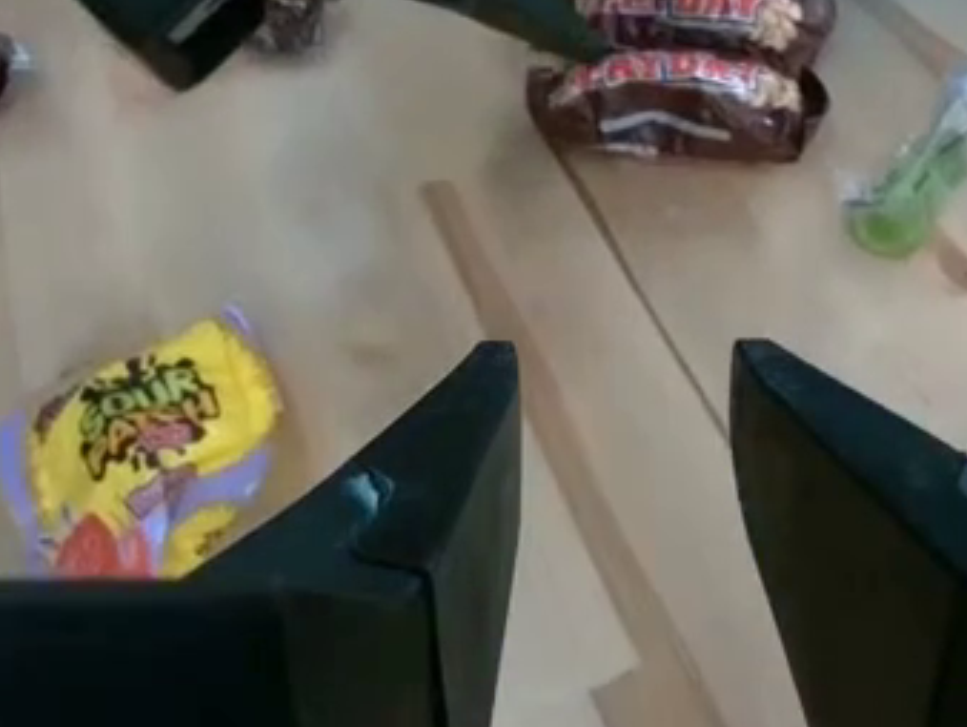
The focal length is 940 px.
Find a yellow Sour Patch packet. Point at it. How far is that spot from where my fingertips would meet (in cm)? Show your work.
Where the fingertips would meet: at (653, 391), depth ≈ 10.9 cm
Yellow Sour Patch packet: at (135, 462), depth ≈ 23.4 cm
Ahead = object depth - fingertip depth = 23.4 - 10.9 = 12.5 cm
Right of the fingertips ≈ -11.8 cm
Down from the fingertips ≈ 3.9 cm
Total distance = sqrt(ahead^2 + right^2 + down^2) = sqrt(12.5^2 + (-11.8)^2 + 3.9^2) = 17.6 cm
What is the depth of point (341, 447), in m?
0.253
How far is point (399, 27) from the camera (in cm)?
34.2
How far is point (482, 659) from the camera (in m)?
0.075
